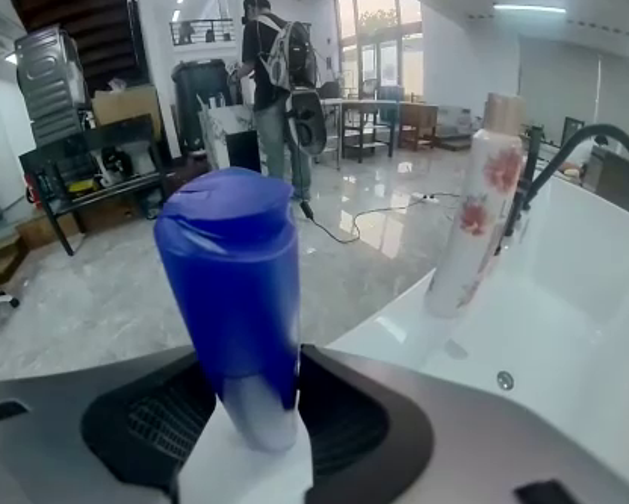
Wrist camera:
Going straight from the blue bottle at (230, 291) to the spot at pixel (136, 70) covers 416.9 cm.
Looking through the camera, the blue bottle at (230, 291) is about 5.5 cm away.
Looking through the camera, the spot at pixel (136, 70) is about 208.0 cm away.
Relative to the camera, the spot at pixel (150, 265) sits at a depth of 115.8 cm.
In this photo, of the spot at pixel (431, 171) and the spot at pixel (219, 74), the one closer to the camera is the spot at pixel (219, 74).
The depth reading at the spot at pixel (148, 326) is 82.5 cm.
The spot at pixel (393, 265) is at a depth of 120.6 cm.
